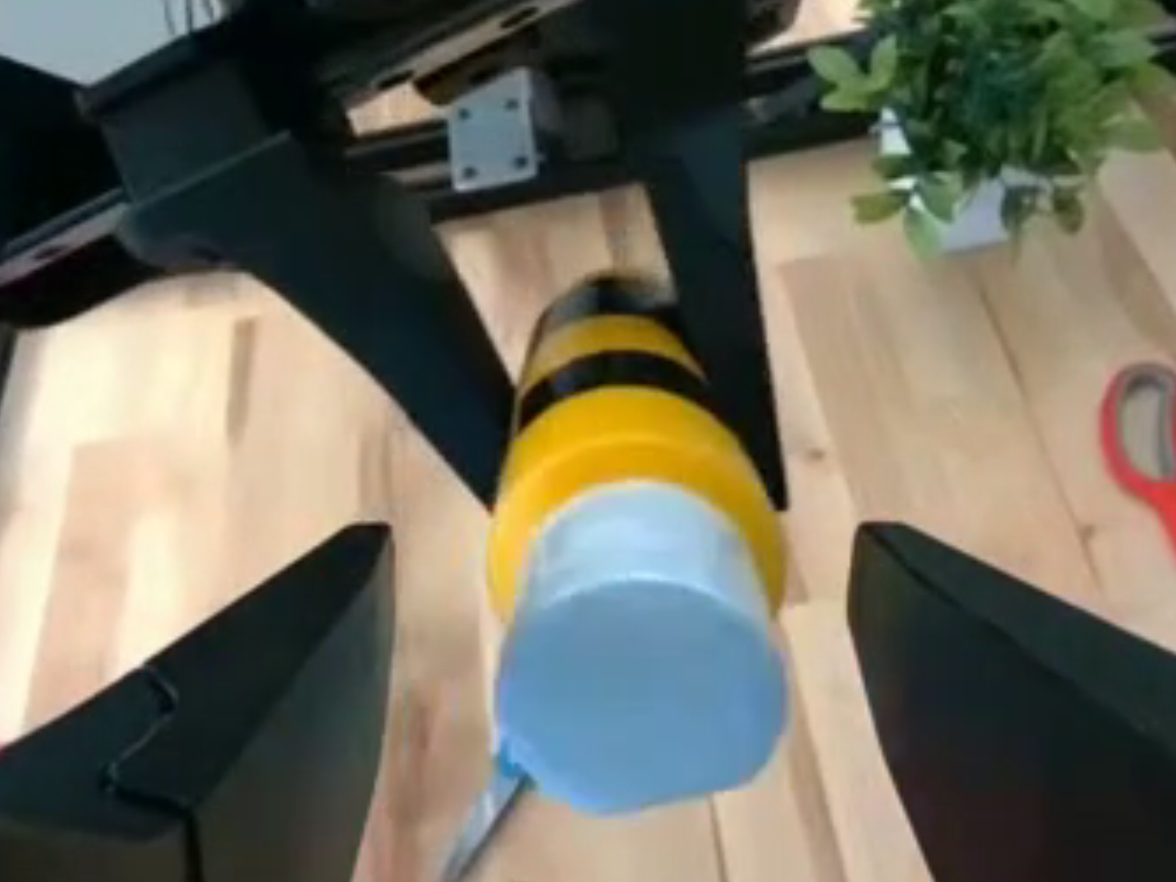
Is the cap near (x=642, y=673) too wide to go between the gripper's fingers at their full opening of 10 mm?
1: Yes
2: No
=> 1
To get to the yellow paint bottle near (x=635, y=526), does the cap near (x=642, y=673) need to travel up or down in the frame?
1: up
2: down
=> 1
